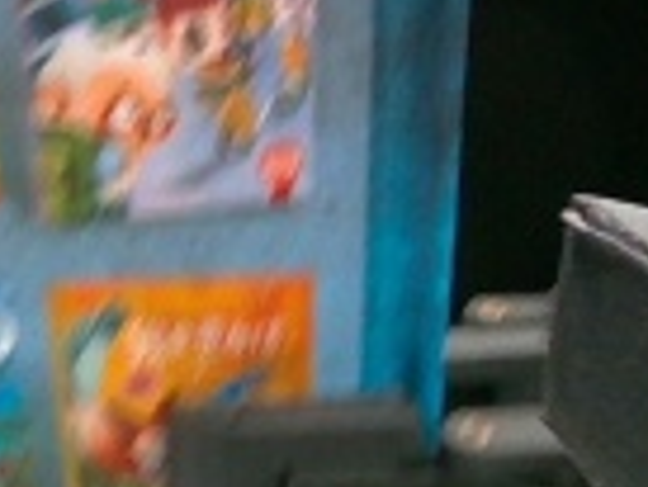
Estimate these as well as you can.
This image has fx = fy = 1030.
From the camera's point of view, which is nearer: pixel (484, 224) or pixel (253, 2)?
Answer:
pixel (253, 2)
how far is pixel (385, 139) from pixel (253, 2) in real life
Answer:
roughly 2.9 cm
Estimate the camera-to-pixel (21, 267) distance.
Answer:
roughly 15.5 cm
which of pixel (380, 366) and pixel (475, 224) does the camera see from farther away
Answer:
pixel (475, 224)
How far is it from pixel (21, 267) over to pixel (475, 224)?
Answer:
roughly 156.0 cm
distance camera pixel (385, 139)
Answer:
roughly 15.8 cm
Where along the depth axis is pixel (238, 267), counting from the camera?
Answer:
roughly 16.1 cm
